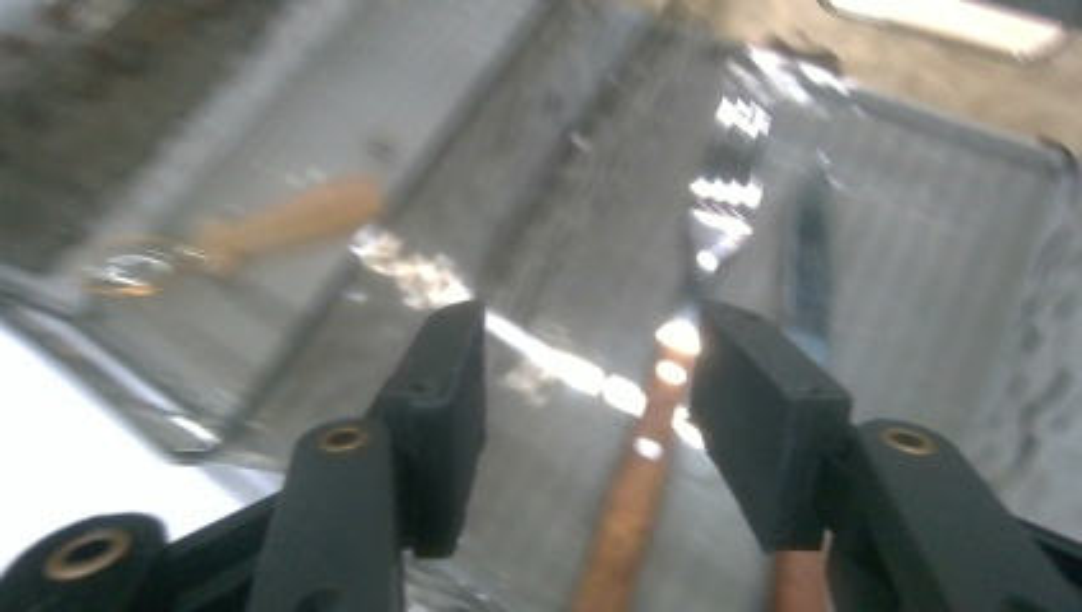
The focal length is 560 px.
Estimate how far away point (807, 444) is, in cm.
7.0
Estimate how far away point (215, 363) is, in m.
0.226
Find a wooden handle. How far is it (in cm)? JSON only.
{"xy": [340, 205], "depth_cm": 23.3}
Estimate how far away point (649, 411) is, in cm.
20.0
